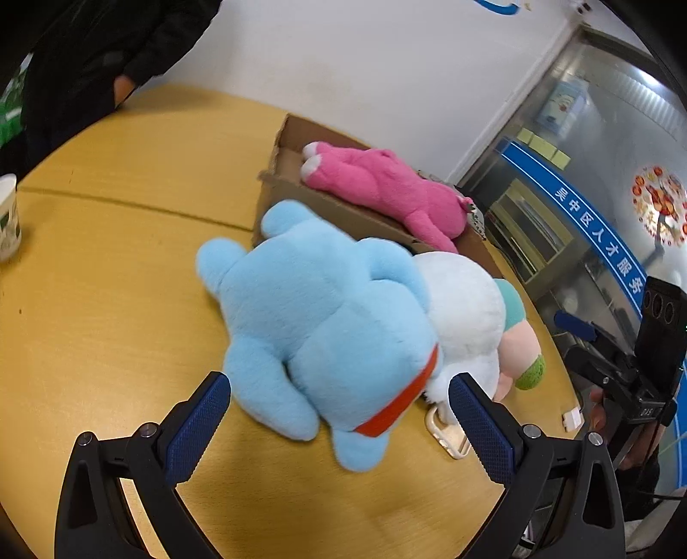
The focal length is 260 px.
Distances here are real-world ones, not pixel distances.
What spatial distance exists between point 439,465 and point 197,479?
0.223 meters

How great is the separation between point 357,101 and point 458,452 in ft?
3.553

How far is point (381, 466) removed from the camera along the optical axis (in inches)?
7.62

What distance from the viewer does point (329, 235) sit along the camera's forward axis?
194mm

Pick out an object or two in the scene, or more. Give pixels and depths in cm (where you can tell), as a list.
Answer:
- open cardboard box (279,193): 23.5 cm
- clear phone case (446,438)
- yellow table (107,301)
- teal-pink-green plush (518,344): 31.1 cm
- red collar (402,406): 16.3 cm
- white plush (467,313): 22.9 cm

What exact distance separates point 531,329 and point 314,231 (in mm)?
350

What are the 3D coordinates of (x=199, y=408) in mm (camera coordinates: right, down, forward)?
(-49, 39, 76)

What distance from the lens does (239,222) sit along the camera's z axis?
0.980 ft

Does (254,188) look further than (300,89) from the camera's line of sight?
No

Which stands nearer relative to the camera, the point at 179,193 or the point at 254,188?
the point at 179,193

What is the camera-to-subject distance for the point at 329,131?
47.9 cm

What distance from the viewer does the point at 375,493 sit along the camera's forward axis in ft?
0.571

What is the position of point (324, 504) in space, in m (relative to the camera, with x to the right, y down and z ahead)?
(-0.011, 0.156, 0.153)

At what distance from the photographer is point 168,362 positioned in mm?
166

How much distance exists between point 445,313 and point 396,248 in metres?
0.075

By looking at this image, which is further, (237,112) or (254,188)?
(237,112)

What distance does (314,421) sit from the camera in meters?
0.168

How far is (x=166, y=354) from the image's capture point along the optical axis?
16.8cm
